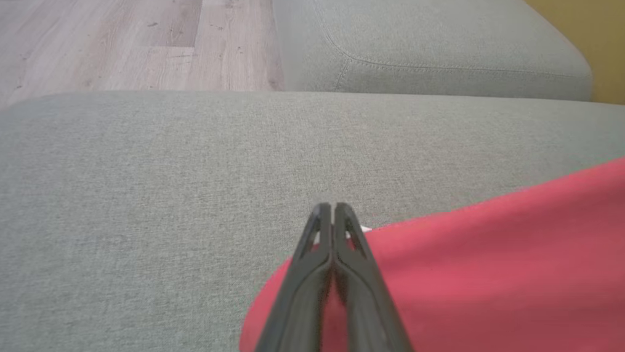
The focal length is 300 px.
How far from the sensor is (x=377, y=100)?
0.326 m

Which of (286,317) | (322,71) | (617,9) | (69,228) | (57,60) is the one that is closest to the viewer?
(286,317)

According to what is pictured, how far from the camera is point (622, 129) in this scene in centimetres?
32.7

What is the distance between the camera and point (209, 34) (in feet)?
3.519

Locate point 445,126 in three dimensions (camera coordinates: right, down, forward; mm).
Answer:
(132, -49, 293)

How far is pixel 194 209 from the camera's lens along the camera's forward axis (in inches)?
7.98

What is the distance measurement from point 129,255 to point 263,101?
18.0 cm

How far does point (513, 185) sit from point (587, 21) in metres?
0.630

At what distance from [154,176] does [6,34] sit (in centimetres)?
118.8

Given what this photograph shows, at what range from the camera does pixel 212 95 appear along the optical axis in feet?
1.001

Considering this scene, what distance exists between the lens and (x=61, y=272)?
0.561 feet

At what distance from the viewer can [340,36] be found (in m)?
0.469

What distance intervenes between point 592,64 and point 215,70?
3.098 ft

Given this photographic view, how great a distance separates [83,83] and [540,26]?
1096 millimetres

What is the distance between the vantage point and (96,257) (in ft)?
0.583

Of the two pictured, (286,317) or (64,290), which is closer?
(286,317)

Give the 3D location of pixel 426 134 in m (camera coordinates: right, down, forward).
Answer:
(0.107, -0.039, 0.278)

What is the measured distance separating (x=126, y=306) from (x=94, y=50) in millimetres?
1049

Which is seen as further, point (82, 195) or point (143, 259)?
point (82, 195)

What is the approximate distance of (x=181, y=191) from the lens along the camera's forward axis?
212 mm

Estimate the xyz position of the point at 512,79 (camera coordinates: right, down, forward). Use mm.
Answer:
(331, -161, 480)

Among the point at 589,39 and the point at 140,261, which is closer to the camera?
the point at 140,261

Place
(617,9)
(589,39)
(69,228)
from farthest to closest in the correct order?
(589,39)
(617,9)
(69,228)
